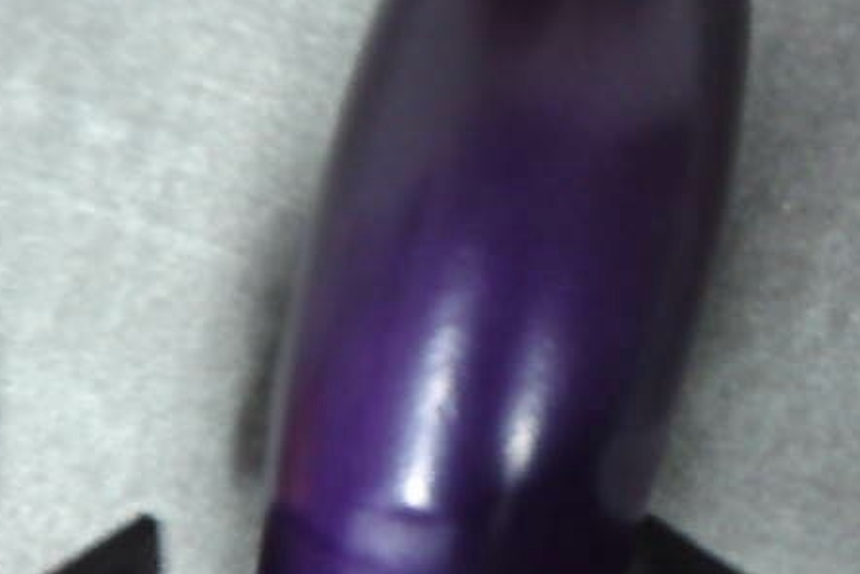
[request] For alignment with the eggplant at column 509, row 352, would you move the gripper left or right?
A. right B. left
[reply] A.
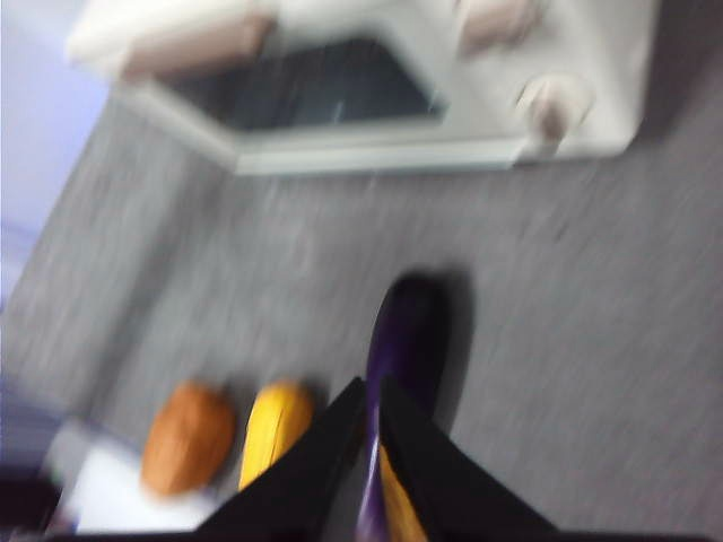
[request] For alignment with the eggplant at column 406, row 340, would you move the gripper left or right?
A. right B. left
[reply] A.
